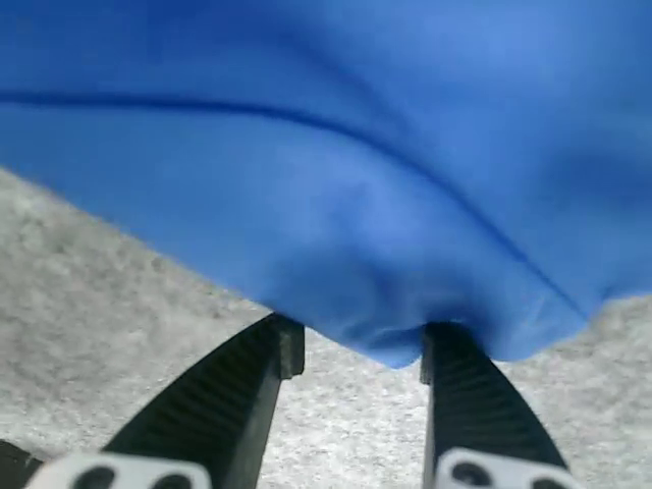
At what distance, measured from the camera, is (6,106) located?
0.284ft

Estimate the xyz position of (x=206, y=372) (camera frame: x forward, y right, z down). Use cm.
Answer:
(10.1, -2.9, 2.8)

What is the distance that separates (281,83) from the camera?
0.081 meters

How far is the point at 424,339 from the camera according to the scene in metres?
0.117

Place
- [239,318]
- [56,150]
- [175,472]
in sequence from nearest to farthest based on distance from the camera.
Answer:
[175,472]
[56,150]
[239,318]

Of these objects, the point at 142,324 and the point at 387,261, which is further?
the point at 142,324

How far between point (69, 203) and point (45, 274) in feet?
0.099

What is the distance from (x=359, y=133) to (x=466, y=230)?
31 mm

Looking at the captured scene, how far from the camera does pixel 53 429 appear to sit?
0.186 m

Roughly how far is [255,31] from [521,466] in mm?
83

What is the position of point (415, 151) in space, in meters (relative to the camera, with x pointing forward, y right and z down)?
(0.087, 0.015, -0.018)

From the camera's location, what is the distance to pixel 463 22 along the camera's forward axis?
7.3 cm

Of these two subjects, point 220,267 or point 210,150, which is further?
point 220,267

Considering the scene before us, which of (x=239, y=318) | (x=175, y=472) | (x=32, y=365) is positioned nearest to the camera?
(x=175, y=472)

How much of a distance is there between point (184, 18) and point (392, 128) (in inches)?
1.54

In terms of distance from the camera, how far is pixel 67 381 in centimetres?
15.9

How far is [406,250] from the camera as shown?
0.328 ft

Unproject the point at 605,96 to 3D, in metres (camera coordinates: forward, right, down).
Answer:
(0.080, 0.047, -0.026)

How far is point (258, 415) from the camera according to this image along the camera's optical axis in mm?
96

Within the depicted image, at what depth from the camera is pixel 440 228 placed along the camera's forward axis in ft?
0.315

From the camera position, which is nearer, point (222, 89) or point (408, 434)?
point (222, 89)

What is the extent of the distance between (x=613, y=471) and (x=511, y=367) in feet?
0.247
